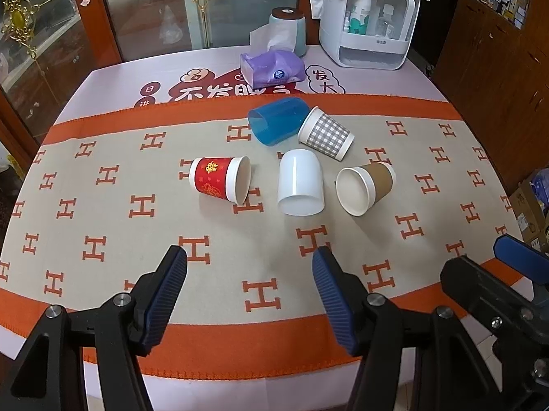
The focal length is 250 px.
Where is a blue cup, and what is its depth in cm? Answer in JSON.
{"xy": [276, 121], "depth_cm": 43.6}
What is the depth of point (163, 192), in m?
0.414
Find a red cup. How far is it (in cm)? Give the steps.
Position in the image: (224, 178)
Edge pixels: (189, 180), (249, 180)
Size in pixels = 249 − 189 = 60 px
Actual size ≈ 9.3 cm
Depth = focal length × actual size / size in pixels = 250 × 9.3 / 60 = 38.8 cm
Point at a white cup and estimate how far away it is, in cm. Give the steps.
Position in the image: (301, 177)
Edge pixels: (300, 149), (300, 215)
Size in pixels = 215 − 149 = 66 px
Actual size ≈ 10.2 cm
Depth = focal length × actual size / size in pixels = 250 × 10.2 / 66 = 38.6 cm
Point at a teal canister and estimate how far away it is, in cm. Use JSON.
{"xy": [290, 14], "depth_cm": 57.4}
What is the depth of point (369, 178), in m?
0.339
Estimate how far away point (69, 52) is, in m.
0.731
